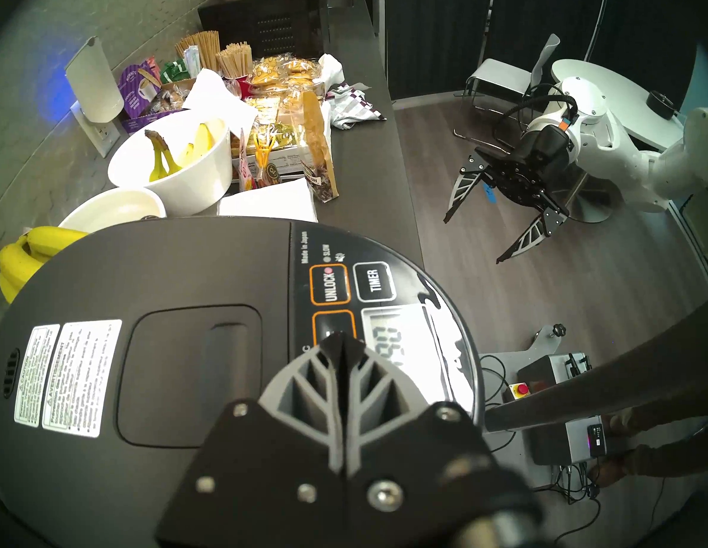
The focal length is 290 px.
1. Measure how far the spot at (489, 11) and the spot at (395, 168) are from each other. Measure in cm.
235.7 centimetres
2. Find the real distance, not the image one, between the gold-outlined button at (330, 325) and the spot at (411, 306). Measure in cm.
3.8 centimetres
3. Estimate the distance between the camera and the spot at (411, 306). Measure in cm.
13.1 centimetres
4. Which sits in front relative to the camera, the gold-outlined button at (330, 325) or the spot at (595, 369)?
the gold-outlined button at (330, 325)
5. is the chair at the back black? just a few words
No, it's white.
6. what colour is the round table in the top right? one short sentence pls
The round table is white.
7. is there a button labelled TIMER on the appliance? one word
Yes
